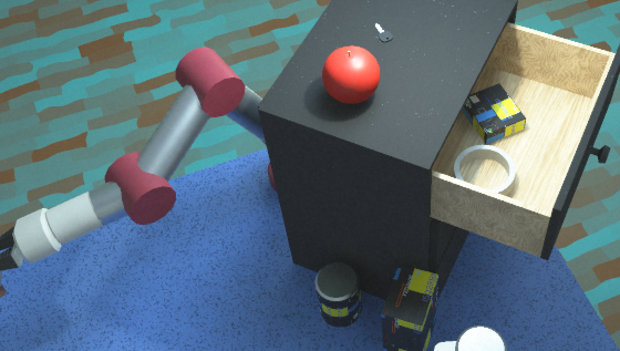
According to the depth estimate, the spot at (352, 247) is 1.4 meters from the camera.
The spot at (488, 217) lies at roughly 1.2 meters from the camera.
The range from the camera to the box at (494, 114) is 1.3 meters.
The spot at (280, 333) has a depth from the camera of 1.5 meters.
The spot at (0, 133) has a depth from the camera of 2.6 meters.
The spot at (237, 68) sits 2.7 meters from the camera.
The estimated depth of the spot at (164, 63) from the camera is 2.7 meters.
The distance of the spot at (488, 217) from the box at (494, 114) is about 0.2 meters.
